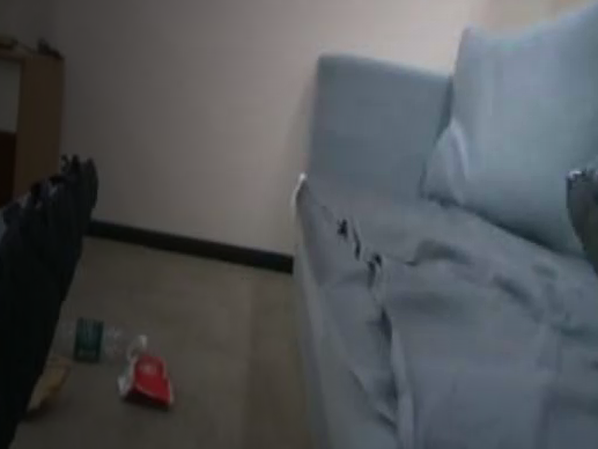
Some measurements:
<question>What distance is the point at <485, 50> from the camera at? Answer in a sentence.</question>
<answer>Looking through the camera, the point at <485, 50> is about 5 feet away.</answer>
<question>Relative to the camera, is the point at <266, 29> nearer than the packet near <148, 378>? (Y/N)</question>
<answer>N</answer>
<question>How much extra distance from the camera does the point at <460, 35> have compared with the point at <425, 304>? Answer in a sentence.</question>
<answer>The extra depth of the point at <460, 35> over the point at <425, 304> is 4 feet.</answer>
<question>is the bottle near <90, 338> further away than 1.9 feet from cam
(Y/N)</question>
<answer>Y</answer>
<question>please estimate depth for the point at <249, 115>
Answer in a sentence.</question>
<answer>Relative to the camera, the point at <249, 115> sits at a depth of 6 feet.</answer>
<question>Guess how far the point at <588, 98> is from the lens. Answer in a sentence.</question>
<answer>In camera coordinates, the point at <588, 98> has a depth of 4 feet.</answer>
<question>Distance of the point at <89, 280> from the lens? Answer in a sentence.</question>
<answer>The point at <89, 280> lies at roughly 5 feet from the camera.</answer>
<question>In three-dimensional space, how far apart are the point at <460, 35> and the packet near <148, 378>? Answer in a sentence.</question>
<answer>From the point at <460, 35> to the packet near <148, 378> it is 4 feet.</answer>
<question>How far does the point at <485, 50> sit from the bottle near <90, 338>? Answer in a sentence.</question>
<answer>The bottle near <90, 338> and the point at <485, 50> sit about 4 feet from each other.</answer>
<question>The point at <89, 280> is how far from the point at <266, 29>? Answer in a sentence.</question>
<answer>The direct distance between the point at <266, 29> and the point at <89, 280> works out to 3 feet.</answer>
